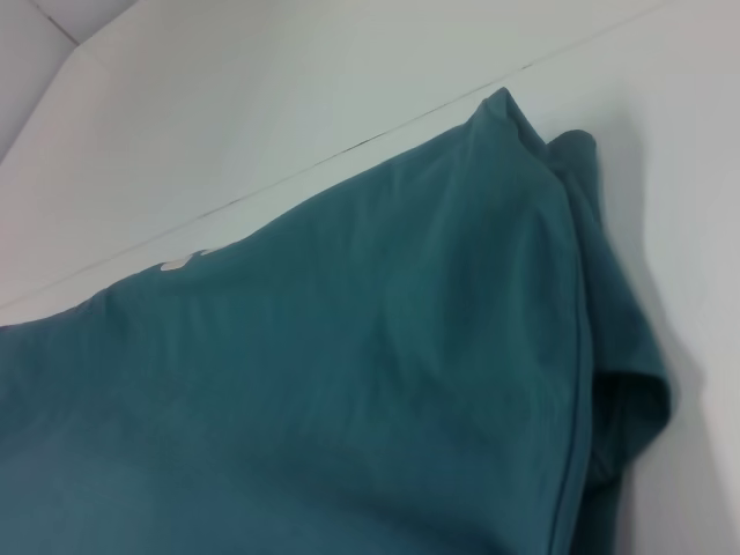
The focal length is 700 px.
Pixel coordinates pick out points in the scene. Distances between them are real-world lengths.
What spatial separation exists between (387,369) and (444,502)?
6.9cm

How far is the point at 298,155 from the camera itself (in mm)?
486

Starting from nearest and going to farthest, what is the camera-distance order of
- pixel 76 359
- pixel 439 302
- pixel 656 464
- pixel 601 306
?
pixel 656 464 → pixel 601 306 → pixel 439 302 → pixel 76 359

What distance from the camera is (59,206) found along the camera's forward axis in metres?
0.75

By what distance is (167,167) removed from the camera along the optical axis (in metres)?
0.62

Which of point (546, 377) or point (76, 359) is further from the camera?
point (76, 359)

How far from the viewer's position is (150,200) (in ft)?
1.97

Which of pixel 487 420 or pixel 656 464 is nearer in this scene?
pixel 656 464

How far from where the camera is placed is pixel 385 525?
265 millimetres

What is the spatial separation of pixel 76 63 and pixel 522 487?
1.08m

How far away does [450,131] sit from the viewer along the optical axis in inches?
14.98

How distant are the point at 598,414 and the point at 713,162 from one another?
113mm

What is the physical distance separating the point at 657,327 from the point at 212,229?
33.4 cm

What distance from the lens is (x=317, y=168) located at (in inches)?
18.08

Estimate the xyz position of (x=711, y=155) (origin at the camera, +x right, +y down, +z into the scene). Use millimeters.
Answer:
(133, -50, 280)

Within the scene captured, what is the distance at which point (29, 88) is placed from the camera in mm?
1102

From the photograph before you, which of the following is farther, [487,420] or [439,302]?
[439,302]

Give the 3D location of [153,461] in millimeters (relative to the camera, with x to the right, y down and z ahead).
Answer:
(-119, 97, 377)

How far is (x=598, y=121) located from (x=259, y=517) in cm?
23.6

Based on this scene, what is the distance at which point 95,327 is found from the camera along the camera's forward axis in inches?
20.19

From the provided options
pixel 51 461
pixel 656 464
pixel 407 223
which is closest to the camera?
pixel 656 464

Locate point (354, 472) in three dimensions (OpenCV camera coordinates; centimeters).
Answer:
(-0.9, 7.9, 28.8)

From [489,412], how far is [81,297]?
16.45 inches
